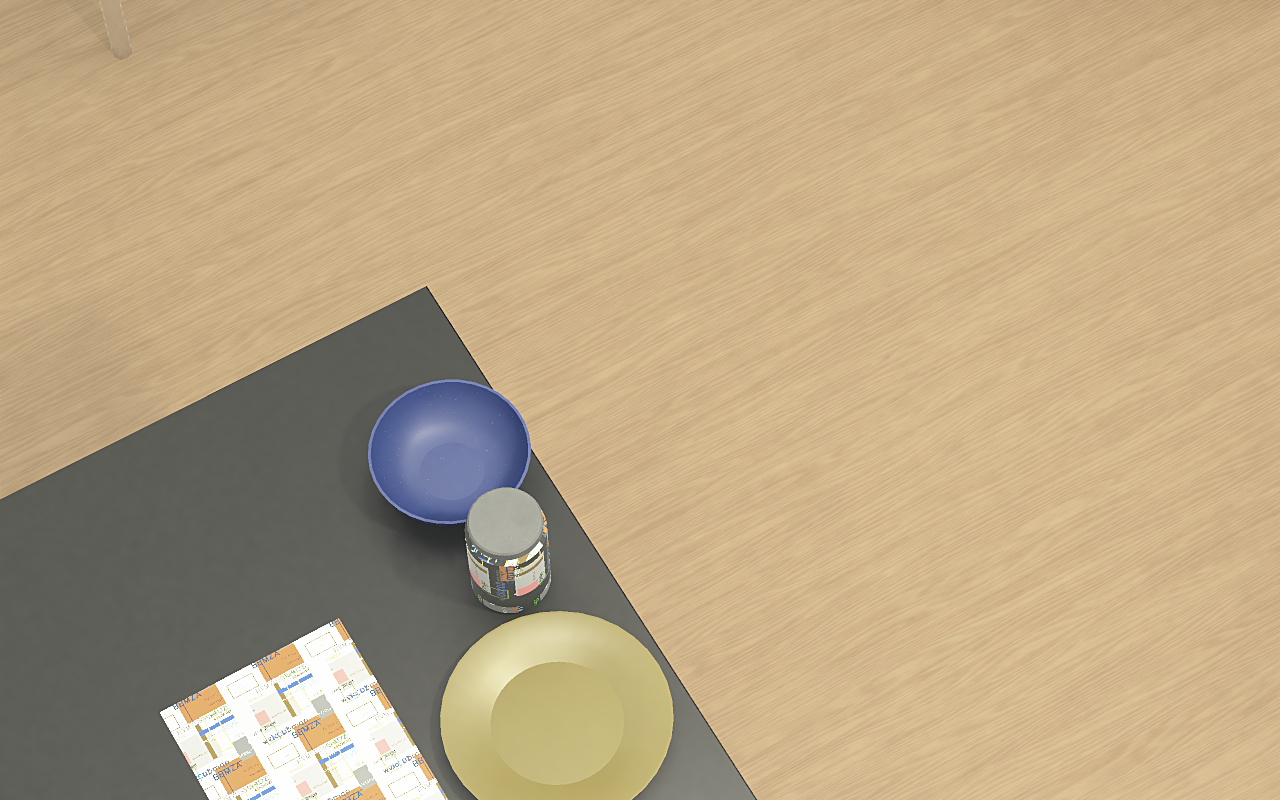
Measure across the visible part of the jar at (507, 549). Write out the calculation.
Real span ≈ 8.3 cm
Endpoints: (467, 553), (548, 546)
Apparent span = √((548 − 467)² + (553 − 546)²) = 81 px
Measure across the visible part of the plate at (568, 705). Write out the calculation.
Real span ≈ 23.7 cm
Endpoints: (442, 705), (672, 705)
Apparent span = 672 − 442 = 230 px
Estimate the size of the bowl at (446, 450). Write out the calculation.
Real span ≈ 16.9 cm
Endpoints: (381, 492), (513, 407)
Apparent span = √((513 − 381)² + (492 − 407)²) = 157 px
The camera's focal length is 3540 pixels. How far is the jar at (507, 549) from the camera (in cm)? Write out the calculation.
Depth = focal length × real span / apparent span = 3540 × 8.3 / 81 = 362.7 cm
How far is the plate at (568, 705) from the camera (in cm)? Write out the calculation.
Depth = focal length × real span / apparent span = 3540 × 23.7 / 230 = 364.8 cm
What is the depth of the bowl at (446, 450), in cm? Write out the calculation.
Depth = focal length × real span / apparent span = 3540 × 16.9 / 157 = 381.1 cm
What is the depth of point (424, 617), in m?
3.71
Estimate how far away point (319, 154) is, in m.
4.97
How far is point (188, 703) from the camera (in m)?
3.67
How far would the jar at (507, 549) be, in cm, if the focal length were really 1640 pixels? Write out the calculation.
Depth = focal length × real span / apparent span = 1640 × 8.3 / 81 = 168.0 cm
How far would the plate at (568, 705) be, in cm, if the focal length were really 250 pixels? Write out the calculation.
Depth = focal length × real span / apparent span = 250 × 23.7 / 230 = 25.8 cm
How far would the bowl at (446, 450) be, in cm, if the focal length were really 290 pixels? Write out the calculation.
Depth = focal length × real span / apparent span = 290 × 16.9 / 157 = 31.2 cm
